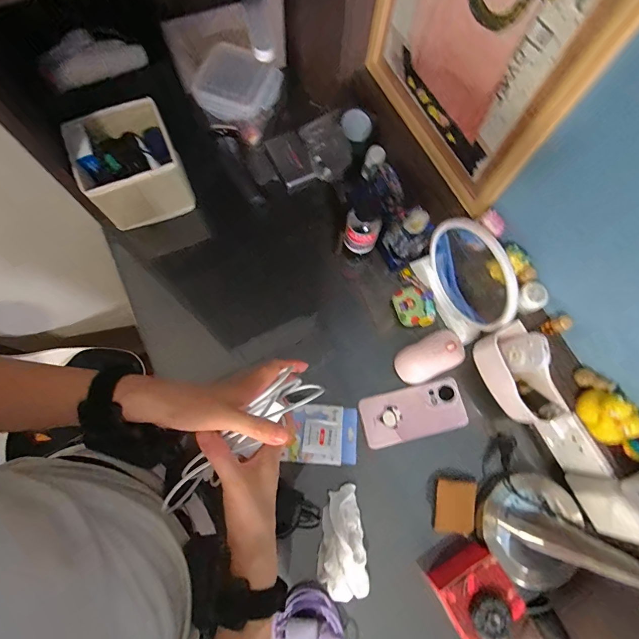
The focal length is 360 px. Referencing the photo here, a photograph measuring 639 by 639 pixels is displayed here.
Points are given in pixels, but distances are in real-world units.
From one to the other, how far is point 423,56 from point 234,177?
1.412ft

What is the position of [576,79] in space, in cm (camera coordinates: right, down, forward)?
(23.5, -22.0, 34.5)

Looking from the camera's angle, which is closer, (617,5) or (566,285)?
(617,5)

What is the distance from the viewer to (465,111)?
0.482m

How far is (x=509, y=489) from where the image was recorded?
0.530 m

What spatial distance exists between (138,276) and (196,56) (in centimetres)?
44.1

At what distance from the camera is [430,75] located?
19.88 inches

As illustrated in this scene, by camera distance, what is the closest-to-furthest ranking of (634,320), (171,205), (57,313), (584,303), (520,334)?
(634,320) < (584,303) < (520,334) < (171,205) < (57,313)

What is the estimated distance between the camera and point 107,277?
0.853 metres

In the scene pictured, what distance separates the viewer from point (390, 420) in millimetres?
571

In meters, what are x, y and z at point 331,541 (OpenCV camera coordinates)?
(0.017, 0.320, 0.511)

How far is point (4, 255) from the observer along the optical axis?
611mm

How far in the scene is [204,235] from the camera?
0.793 meters

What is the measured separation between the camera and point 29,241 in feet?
1.989

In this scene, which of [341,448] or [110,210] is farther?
[110,210]

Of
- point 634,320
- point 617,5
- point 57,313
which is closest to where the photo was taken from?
point 617,5

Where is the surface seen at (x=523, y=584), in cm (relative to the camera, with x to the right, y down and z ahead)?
(30.1, 39.1, 52.8)

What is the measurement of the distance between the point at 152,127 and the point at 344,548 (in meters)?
0.765

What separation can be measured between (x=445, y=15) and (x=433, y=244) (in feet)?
0.923

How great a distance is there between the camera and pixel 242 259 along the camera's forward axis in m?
0.911

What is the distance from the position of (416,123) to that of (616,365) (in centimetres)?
44.8

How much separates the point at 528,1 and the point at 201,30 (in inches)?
21.36

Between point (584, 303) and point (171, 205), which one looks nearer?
point (584, 303)
